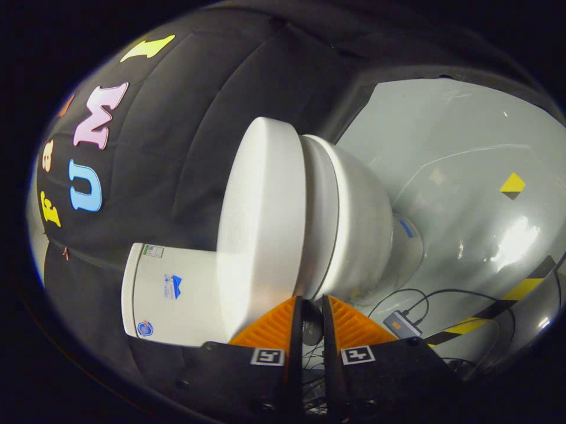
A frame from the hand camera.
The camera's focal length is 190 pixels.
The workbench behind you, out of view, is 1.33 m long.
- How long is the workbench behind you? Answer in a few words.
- 1.33 m
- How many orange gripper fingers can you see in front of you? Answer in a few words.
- two fingers
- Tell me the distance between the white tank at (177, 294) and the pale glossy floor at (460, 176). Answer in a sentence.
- Between the white tank at (177, 294) and the pale glossy floor at (460, 176), the distance is 76.5 centimeters.
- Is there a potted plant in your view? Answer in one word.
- No
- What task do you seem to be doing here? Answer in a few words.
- handling the toilet lid
